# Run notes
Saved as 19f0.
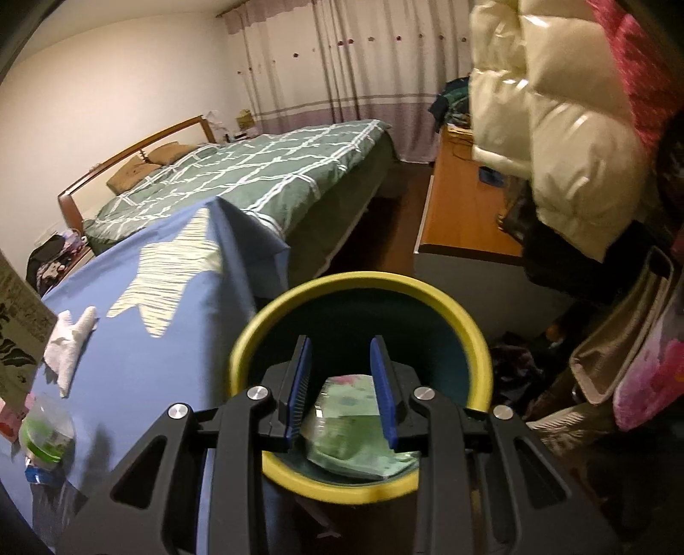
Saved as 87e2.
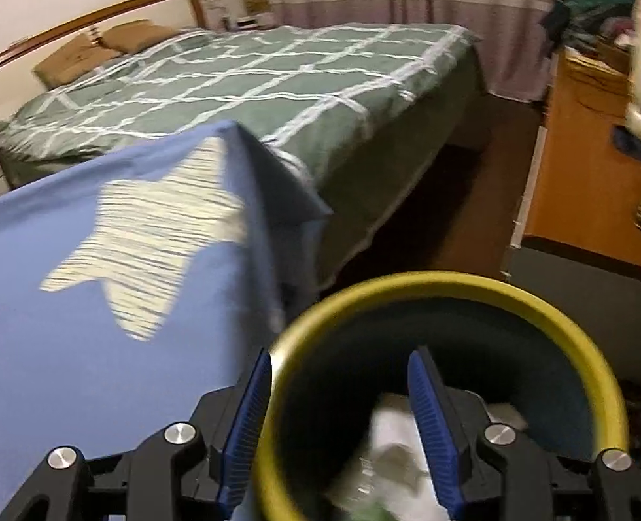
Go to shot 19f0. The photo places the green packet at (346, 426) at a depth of 25.6 centimeters.
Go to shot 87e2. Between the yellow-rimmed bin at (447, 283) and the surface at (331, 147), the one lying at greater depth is the surface at (331, 147).
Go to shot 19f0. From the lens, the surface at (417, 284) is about 26.4 centimeters away.
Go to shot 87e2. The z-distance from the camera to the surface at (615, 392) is 19.0 centimeters.
